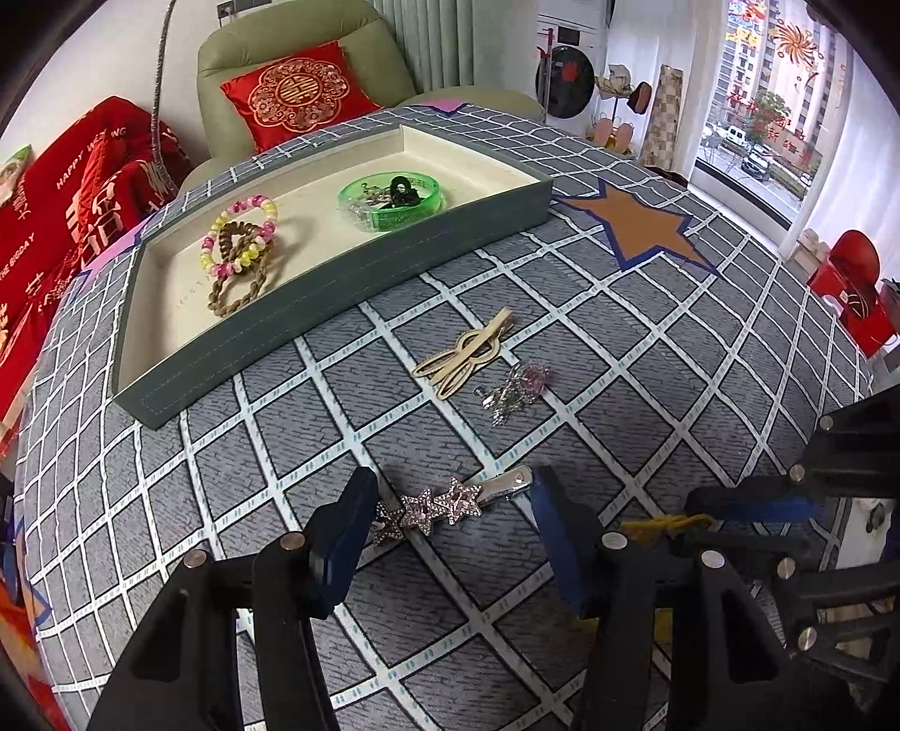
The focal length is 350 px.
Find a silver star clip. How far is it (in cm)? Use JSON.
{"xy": [460, 501], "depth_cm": 12.0}
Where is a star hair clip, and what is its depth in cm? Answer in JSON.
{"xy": [420, 511], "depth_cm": 11.9}
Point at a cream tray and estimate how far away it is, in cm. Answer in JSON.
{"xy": [176, 351], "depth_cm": 12.1}
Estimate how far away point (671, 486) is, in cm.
12.0
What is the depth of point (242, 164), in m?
0.369
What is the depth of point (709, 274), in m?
0.198
